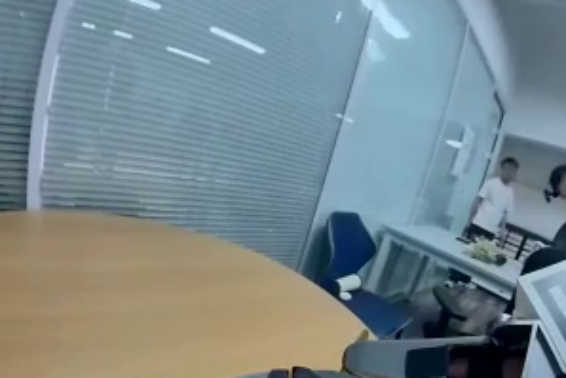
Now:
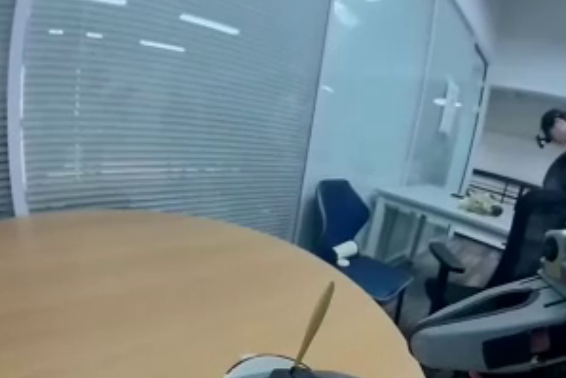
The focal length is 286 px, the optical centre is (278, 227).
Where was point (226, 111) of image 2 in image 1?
[248, 131]
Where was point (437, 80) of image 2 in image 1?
[455, 123]
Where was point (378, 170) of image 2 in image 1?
[388, 205]
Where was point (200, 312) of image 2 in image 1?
[205, 340]
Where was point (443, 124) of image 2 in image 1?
[455, 167]
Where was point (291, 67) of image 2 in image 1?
[317, 95]
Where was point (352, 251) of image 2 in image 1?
[355, 285]
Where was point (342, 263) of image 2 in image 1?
[345, 296]
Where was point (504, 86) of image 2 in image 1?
[518, 135]
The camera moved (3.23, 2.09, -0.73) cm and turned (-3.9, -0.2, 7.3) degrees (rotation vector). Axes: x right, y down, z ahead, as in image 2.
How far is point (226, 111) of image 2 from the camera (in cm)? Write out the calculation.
Match in image 1: (248, 131)
Lens distortion: too large to triangulate
Depth by eye ≈ 94.5 cm
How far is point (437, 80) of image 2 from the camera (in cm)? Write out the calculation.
Match in image 1: (455, 123)
Lens distortion: too large to triangulate
Depth by eye ≈ 190.5 cm
